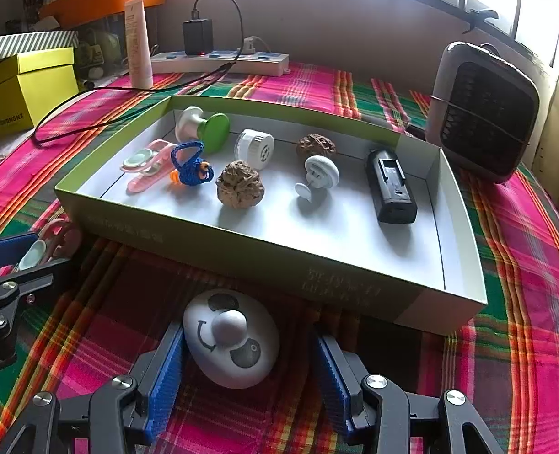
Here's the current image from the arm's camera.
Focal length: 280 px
Where along the depth axis is point (279, 443), counting from the camera (m)? A rough figure will do. Number only.
0.09

Where along the depth axis is point (301, 354), counting from the camera (m)? A rough figure will do. Number only.
0.12

Where along the depth axis is point (171, 429), counting from the camera (m)? A rough figure will do. Number only.
0.09

Where along the depth axis is point (83, 141), counting from the camera (m)? A rough figure will do. Number only.
0.24

Where along the depth axis is point (345, 379), counting from the camera (m)? A rough figure will do. Number only.
0.08

